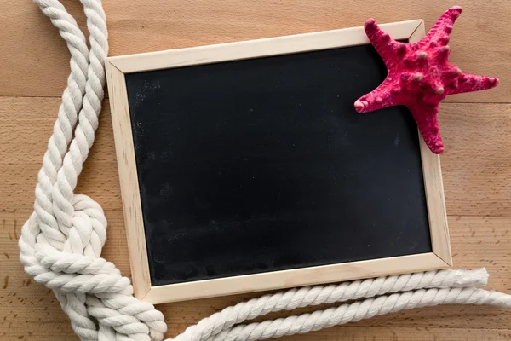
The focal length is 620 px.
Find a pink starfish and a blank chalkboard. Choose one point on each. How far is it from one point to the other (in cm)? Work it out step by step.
Pink starfish: at (421, 76), depth ≈ 43.6 cm
Blank chalkboard: at (272, 167), depth ≈ 46.8 cm
Offset in the image plane ≈ 12.2 cm
Depth offset = 46.8 − 43.6 = 3.2 cm
Straight-line distance = √(offset in the image plane² + depth offset²) = √(12.2² + 3.2²) = 12.6 cm
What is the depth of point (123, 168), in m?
0.47
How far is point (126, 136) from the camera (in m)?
0.47
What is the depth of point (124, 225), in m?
0.48
